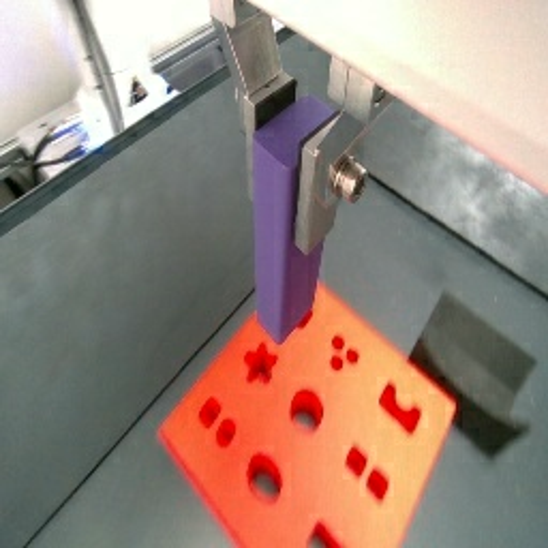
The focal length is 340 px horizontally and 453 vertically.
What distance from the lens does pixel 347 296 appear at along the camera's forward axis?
49.4 centimetres

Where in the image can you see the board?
(300, 439)

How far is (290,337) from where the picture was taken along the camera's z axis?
40.4cm

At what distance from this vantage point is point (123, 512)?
361 mm

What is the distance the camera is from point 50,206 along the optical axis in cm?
35.3

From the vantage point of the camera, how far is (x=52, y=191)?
14.10 inches

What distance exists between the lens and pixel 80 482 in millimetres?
372

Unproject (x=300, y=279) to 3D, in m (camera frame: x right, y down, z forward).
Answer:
(0.017, 0.001, 0.175)

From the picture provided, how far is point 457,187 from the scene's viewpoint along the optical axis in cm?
54.0

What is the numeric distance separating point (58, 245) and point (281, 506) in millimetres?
306

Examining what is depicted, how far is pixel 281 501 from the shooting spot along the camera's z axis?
32.1cm

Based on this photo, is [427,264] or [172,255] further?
[427,264]

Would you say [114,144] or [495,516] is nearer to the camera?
[495,516]

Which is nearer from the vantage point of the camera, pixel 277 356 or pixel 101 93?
pixel 277 356

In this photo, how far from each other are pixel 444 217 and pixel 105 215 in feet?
1.65

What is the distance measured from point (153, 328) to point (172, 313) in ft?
0.09

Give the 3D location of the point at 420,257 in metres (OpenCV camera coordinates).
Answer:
(0.241, -0.022, 0.527)

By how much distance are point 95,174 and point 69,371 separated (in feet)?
0.55
